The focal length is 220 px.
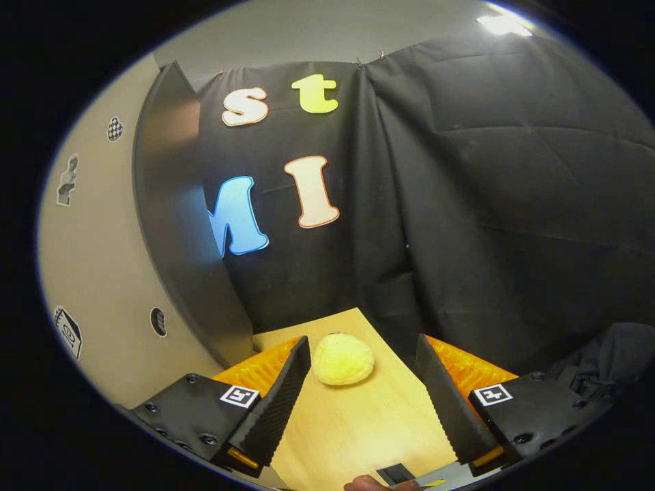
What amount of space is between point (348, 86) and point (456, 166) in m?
0.699

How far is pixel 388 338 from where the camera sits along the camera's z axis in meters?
0.986

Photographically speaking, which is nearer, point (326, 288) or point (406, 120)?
point (406, 120)

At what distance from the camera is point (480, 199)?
19.29 inches

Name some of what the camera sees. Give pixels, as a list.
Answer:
- table (361,437)

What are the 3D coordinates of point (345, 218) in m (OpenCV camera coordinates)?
(0.073, -0.126, 0.895)

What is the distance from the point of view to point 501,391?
0.158ft

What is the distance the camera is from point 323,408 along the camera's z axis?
15.14 inches

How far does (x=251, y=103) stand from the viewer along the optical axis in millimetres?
679

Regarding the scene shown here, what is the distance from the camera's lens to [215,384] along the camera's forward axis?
0.072 meters

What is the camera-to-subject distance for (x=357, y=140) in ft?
2.682

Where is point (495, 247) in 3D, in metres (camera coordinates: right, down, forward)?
(0.466, 0.003, 0.481)

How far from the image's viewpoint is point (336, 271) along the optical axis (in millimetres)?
928

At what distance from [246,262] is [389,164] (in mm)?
689

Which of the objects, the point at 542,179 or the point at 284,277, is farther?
the point at 284,277

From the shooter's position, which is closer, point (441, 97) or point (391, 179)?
point (441, 97)

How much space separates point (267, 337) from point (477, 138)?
1038 millimetres

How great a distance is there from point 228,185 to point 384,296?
2.751 feet
